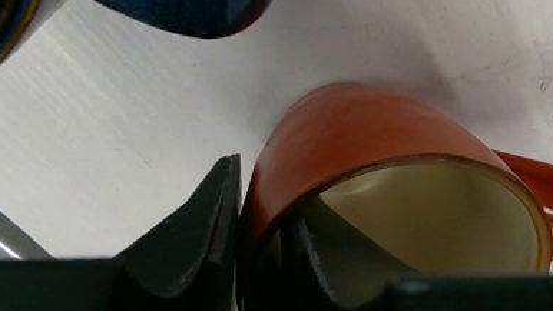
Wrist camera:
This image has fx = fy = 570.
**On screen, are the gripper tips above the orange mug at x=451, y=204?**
yes

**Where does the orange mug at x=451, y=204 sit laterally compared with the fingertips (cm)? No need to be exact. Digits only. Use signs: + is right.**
5

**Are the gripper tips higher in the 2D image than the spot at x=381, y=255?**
yes

